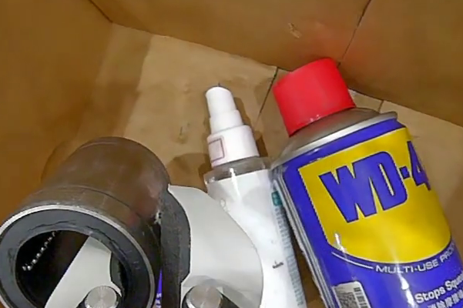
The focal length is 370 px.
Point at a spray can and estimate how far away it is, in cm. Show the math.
Pixel: (364, 208)
Edge pixels: (323, 299), (456, 247)
Size in the image = sqrt((456 - 323)^2 + (299 - 247)^2) = 143 px
True size ≈ 6.4 cm
Depth = focal length * true size / size in the image = 370 * 6.4 / 143 = 16.6 cm
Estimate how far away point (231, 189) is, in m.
0.194
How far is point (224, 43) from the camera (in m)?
0.215
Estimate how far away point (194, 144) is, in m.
0.237
